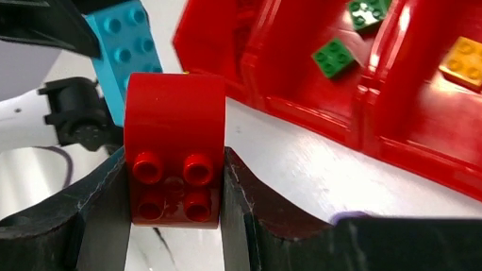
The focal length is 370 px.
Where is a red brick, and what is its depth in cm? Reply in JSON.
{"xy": [173, 152], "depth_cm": 11.9}
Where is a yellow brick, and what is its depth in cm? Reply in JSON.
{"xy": [469, 62], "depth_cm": 29.7}
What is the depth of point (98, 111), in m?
0.486
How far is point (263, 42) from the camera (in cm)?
36.7
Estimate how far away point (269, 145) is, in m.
0.431
